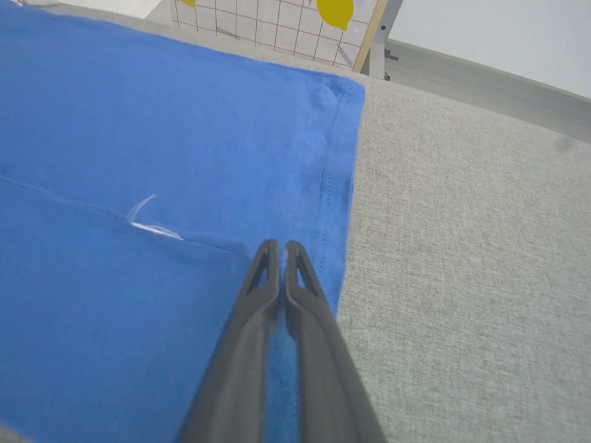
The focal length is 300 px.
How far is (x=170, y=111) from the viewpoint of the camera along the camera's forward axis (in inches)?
6.36

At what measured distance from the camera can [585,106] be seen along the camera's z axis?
2.590 ft

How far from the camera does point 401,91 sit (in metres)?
0.23

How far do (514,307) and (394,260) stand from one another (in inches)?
2.49

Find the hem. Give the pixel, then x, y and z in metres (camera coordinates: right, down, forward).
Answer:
[324, 189], at (0.015, -0.017, 0.162)

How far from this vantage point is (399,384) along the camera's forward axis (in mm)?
125

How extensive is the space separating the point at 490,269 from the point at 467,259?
13 mm

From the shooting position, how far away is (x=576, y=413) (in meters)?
0.14

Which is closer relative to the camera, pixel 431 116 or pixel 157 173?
pixel 157 173

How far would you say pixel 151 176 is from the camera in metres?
0.14

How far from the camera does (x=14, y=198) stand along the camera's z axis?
121 mm

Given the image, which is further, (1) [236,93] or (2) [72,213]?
(1) [236,93]

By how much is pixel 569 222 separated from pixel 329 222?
0.16 meters

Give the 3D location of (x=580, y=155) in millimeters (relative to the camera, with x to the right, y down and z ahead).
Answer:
(215, -50, 238)

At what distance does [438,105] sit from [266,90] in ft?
0.43

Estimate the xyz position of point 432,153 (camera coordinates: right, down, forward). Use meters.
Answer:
(0.087, -0.043, 0.199)

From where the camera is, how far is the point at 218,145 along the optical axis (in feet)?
0.52

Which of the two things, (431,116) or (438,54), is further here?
(438,54)
